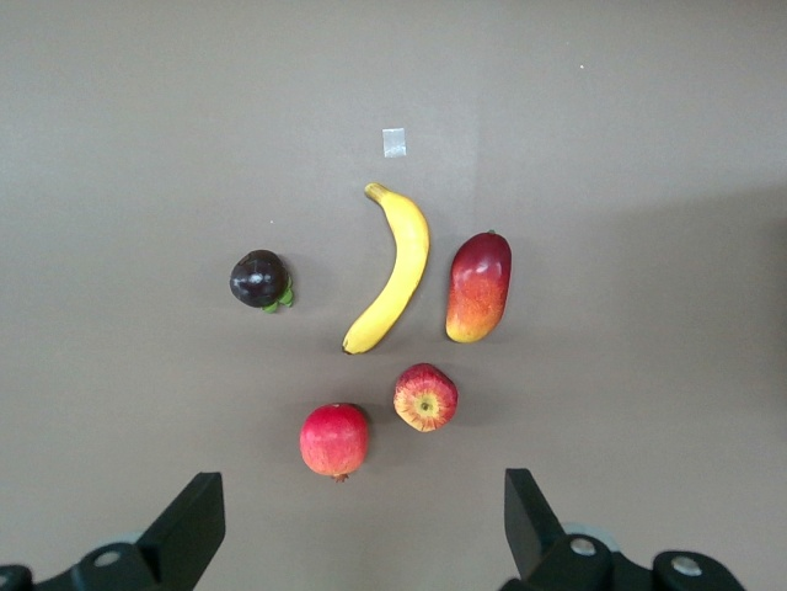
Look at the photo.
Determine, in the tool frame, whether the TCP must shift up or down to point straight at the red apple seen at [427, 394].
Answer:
down
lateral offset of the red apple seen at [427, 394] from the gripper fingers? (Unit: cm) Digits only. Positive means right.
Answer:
4.1
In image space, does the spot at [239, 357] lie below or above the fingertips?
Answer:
above
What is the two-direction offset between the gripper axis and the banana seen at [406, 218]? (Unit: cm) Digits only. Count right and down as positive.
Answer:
1.9, -11.9
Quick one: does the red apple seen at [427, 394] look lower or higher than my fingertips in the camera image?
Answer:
higher
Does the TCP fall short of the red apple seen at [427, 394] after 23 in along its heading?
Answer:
no
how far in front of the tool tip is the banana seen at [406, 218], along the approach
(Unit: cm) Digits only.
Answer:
35.1
